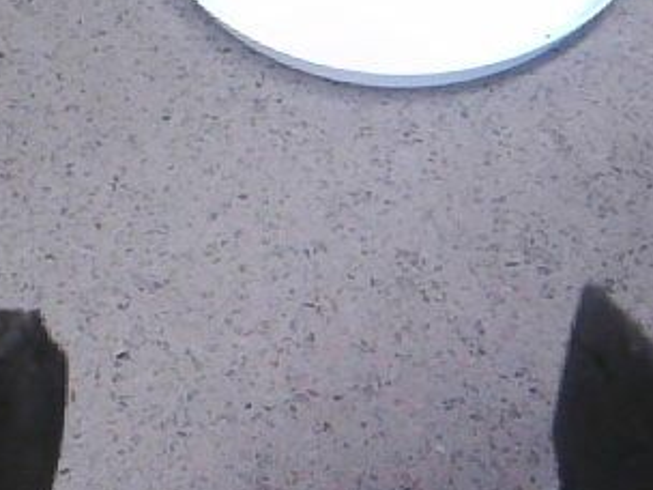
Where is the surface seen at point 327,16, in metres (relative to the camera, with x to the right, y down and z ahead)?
(0.000, -0.078, 0.353)

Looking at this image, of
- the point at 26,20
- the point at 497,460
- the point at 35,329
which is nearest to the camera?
the point at 35,329

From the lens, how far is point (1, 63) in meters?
0.350

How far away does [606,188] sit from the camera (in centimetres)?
32.3

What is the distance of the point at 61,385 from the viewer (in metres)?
0.118

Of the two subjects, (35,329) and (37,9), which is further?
(37,9)

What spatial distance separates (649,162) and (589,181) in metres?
0.020

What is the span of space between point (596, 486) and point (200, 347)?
20.3cm

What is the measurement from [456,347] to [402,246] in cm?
3.5

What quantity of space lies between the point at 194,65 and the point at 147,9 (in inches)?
1.21

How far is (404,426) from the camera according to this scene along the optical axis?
11.44 inches

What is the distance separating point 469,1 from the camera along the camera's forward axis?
1.169ft

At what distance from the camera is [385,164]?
328mm

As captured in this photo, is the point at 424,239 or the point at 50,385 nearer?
the point at 50,385

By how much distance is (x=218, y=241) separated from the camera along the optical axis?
1.041 ft

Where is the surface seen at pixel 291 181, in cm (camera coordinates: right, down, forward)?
(-1.1, -2.0, 32.6)

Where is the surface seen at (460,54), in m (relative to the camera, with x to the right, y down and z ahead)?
(0.045, -0.063, 0.345)

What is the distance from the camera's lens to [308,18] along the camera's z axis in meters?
0.352

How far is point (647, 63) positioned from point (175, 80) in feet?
0.511

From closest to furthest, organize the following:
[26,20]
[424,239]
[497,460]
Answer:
[497,460]
[424,239]
[26,20]

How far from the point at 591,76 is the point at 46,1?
0.189m

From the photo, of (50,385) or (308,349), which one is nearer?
(50,385)

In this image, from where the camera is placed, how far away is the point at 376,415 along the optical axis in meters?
0.292
